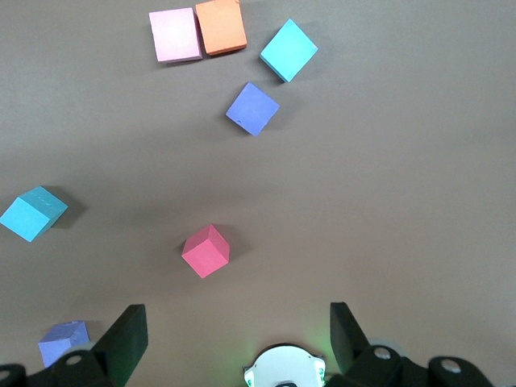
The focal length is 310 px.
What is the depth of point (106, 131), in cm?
52.8
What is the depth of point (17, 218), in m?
0.507
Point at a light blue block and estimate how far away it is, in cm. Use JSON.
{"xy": [35, 210], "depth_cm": 50.3}
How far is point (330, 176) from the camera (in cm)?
56.7
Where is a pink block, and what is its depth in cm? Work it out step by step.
Pixel: (206, 250)
Edge pixels: (190, 264), (223, 238)
Apparent size = sqrt((223 - 190)^2 + (264 - 238)^2) = 42 px
Physical size: about 7.5 cm
Depth = focal length * physical size / apparent size = 310 * 7.5 / 42 = 55.4 cm
